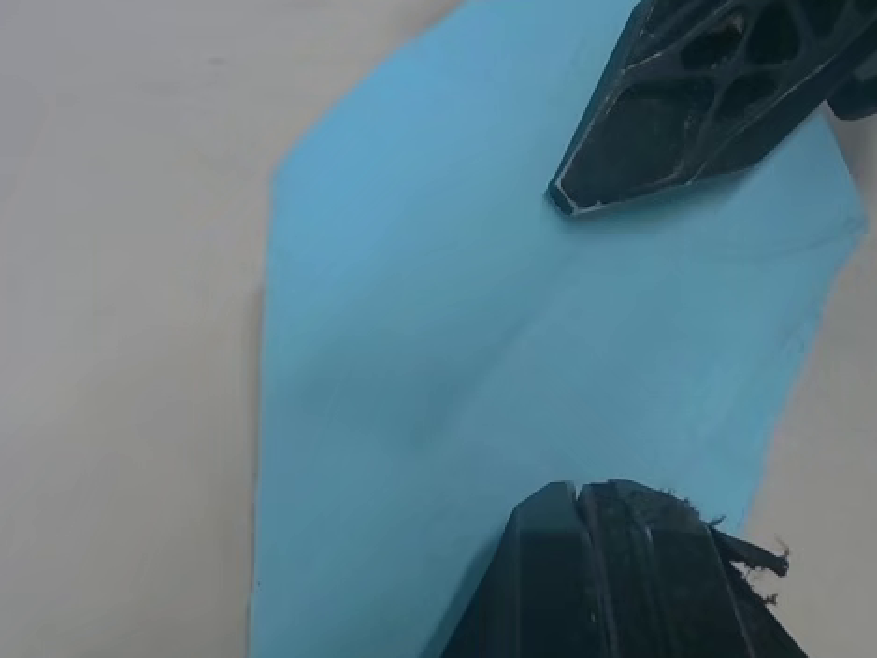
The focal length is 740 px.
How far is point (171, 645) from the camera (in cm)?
8.7
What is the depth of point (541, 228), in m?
0.112
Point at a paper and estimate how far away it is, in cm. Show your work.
Pixel: (474, 348)
Edges: (260, 434), (761, 458)
Span in the image = sqrt((761 - 260)^2 + (458 - 434)^2) = 502 px
Real span ≈ 7.1 cm
Depth = focal length * real span / span in the image = 740 * 7.1 / 502 = 10.5 cm
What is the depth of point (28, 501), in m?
0.095
